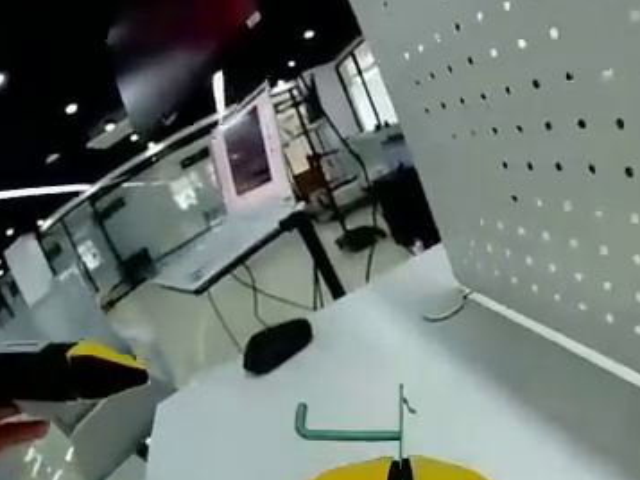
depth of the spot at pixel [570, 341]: 25.1 cm
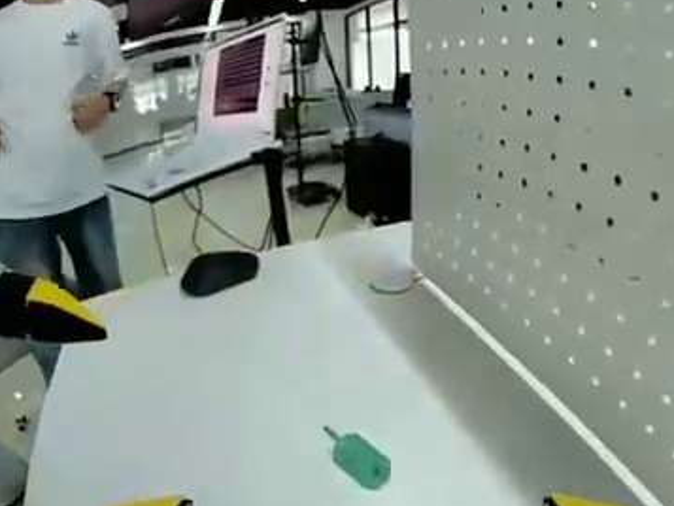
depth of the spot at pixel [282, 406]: 28.9 cm
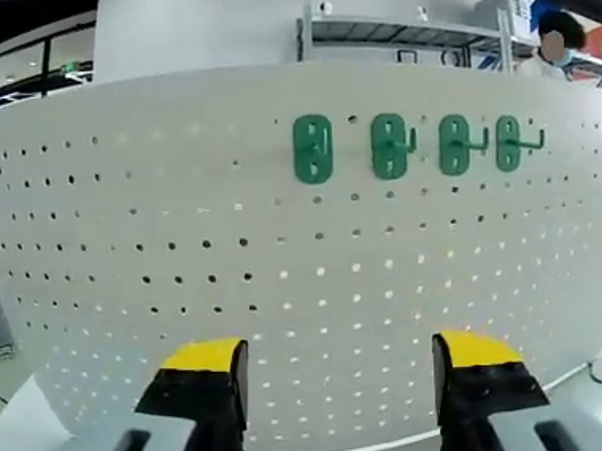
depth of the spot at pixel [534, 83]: 20.9 cm
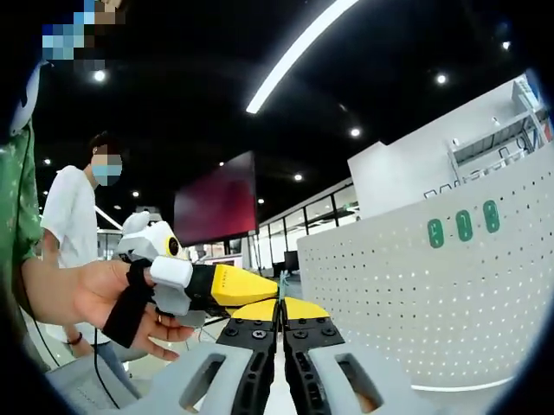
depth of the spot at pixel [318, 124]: 259.0 cm
